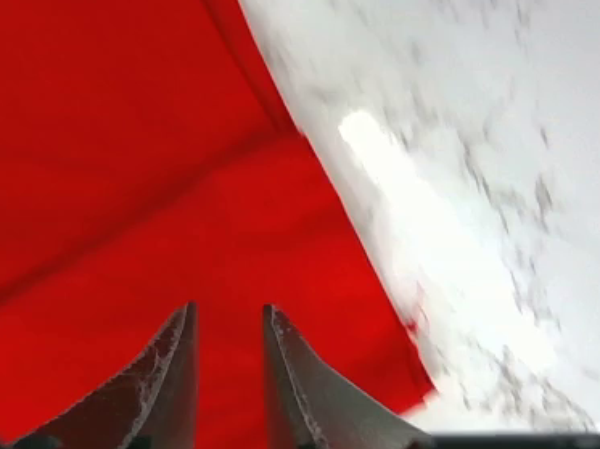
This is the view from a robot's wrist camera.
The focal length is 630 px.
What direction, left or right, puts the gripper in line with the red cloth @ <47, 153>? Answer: left
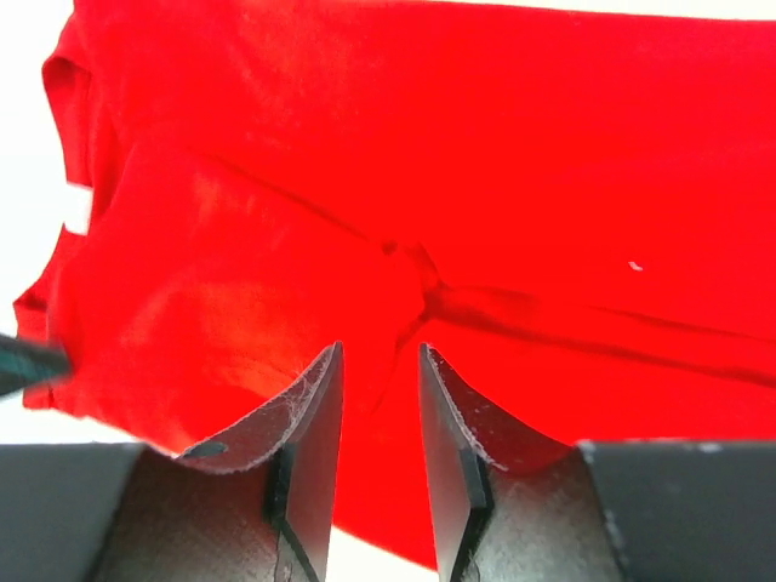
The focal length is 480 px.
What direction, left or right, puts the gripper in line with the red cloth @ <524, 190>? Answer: right
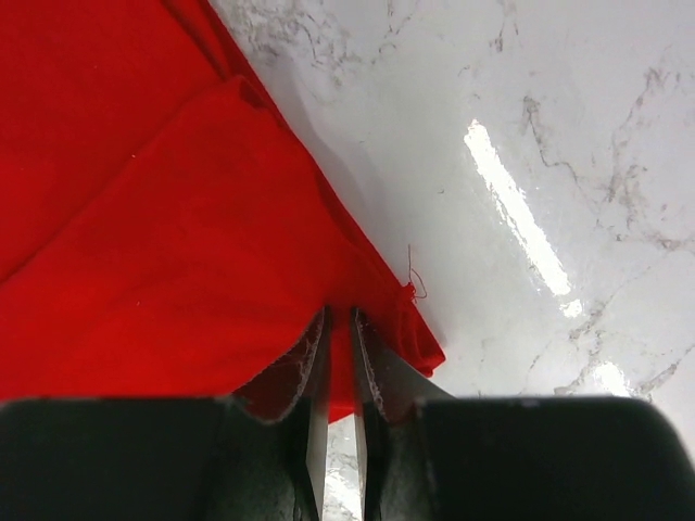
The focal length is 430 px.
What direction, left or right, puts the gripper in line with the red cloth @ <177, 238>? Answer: left
